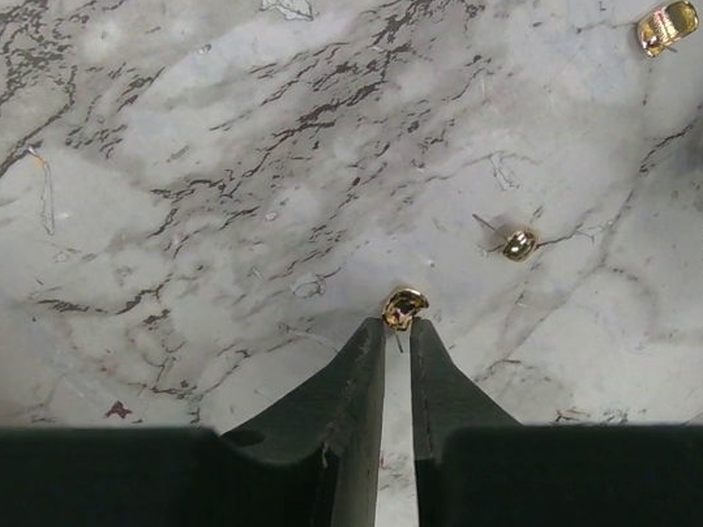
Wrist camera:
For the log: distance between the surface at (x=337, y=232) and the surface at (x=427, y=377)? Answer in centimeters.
5.7 centimeters
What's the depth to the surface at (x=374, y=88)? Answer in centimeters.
13.3 centimeters
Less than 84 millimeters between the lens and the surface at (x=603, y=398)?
no
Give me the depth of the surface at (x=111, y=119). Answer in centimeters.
13.1 centimeters
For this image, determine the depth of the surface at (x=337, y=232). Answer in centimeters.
14.7 centimeters
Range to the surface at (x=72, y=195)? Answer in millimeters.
137 millimeters
